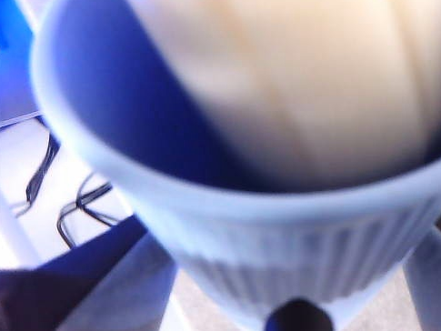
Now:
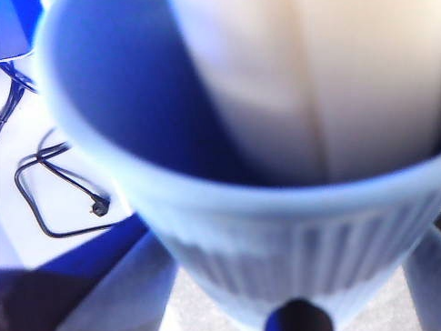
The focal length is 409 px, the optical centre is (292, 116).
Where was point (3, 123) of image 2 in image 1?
[44, 173]
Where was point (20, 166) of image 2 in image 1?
[62, 215]
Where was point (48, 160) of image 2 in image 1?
[87, 206]
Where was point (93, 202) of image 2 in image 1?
hidden
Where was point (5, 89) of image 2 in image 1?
[44, 141]
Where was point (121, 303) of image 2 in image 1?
on the gripper
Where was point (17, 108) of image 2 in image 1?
[56, 160]
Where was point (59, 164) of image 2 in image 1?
[98, 209]
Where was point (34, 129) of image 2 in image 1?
[72, 177]
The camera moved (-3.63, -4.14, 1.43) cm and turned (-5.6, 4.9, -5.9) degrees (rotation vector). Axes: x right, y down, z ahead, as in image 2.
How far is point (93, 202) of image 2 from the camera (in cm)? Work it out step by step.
Same point in image 1: hidden, so can't triangulate
Depth by eye ≈ 122.0 cm
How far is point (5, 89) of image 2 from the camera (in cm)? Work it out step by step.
Same point in image 1: (44, 141)
Lens distortion: small
With the camera's turn undone = (44, 141) rotated by (5.6, -4.9, 5.9) degrees = (-6, 72)
Parallax in y = 72 - 89 = -17 px
Pixels from centre = 72 - 116 = -44 px
Depth = (focal length · move down - pixels from centre · move ahead) / parallax = (409 · (-4.14) - (-44) · 1.43) / (-17) = (-1693.26 - (-62.92)) / (-17) = -1630.34 / (-17) = 95.9 cm
